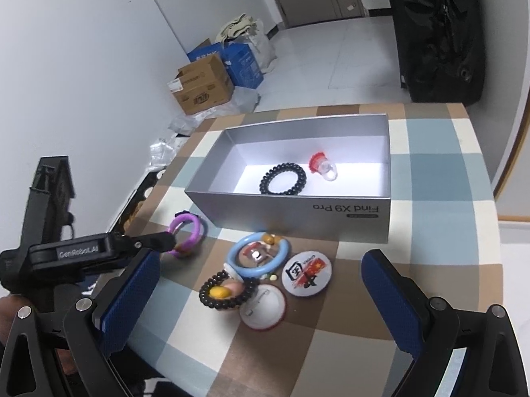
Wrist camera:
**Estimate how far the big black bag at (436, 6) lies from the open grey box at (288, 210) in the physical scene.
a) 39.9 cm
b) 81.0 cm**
a

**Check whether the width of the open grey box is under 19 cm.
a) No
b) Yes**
b

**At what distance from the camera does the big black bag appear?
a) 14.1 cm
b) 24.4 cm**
b

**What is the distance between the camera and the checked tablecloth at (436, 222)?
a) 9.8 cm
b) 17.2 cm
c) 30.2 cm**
b

